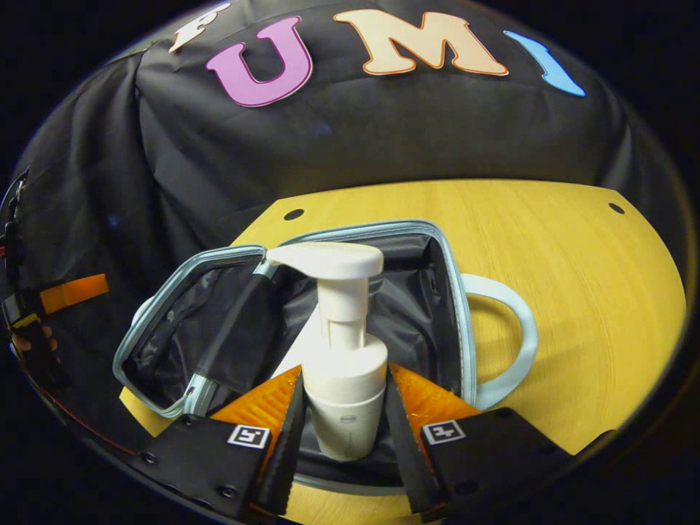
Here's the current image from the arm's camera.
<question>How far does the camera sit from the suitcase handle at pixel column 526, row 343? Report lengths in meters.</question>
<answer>0.186 meters</answer>
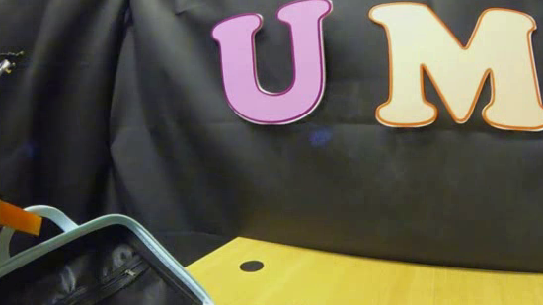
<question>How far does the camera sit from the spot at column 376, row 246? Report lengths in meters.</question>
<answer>0.689 meters</answer>
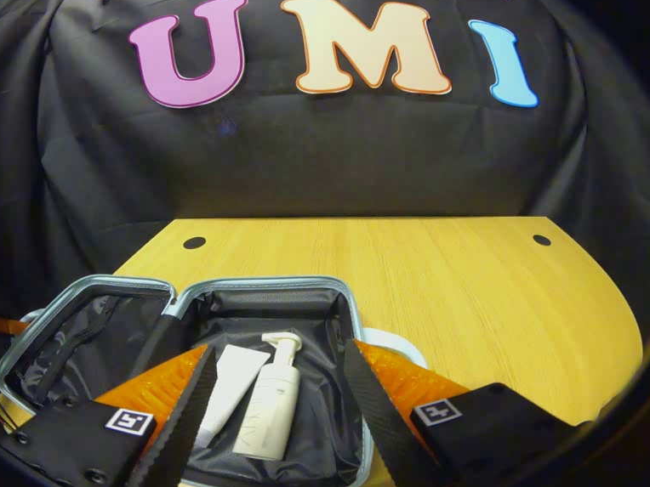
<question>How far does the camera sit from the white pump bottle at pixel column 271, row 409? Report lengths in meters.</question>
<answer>0.227 meters</answer>
